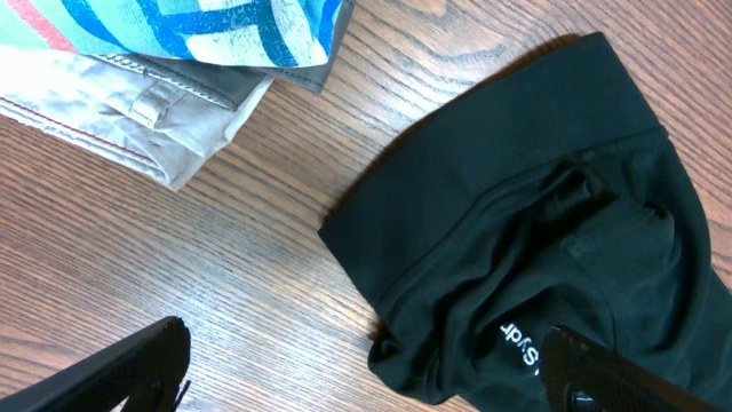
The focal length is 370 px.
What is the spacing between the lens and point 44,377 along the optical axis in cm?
22.5

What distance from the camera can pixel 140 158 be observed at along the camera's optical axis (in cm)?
18.7

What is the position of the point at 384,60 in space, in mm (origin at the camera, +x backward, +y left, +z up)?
(-198, -9, 78)

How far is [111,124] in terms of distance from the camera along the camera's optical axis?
0.166 m

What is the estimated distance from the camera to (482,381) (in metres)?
0.206

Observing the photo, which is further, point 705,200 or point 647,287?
point 705,200

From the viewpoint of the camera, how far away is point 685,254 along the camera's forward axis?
0.201 m

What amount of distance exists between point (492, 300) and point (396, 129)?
11.1 cm

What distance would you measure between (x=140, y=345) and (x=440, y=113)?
0.175 m

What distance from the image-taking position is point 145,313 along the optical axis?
221mm

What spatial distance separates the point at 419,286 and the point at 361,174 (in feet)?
0.235

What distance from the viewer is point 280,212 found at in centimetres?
21.4

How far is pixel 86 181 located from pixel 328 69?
0.488 feet

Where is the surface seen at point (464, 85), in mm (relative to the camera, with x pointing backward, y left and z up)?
(-206, -54, 67)

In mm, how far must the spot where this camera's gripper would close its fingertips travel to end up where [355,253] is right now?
117

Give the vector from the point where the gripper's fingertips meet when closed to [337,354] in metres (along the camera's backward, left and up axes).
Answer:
(-0.147, 0.018, -0.062)

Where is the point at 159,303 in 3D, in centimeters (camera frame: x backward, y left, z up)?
(-22.0, 12.4, -5.8)

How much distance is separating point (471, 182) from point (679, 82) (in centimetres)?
14.0

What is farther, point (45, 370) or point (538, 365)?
point (45, 370)

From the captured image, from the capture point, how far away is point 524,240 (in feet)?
0.691

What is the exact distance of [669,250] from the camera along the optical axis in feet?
0.637

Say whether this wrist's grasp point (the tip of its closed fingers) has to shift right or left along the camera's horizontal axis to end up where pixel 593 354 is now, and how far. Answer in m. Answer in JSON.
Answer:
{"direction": "right", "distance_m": 0.047}

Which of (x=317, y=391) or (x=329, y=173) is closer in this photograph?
(x=329, y=173)

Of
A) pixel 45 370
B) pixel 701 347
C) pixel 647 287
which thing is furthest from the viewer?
pixel 701 347

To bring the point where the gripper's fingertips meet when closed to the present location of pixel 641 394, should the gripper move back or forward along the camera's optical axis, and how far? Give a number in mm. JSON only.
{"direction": "back", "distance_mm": 33}

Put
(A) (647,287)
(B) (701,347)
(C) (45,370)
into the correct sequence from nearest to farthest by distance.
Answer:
(A) (647,287), (C) (45,370), (B) (701,347)

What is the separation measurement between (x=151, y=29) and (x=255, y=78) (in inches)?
1.78
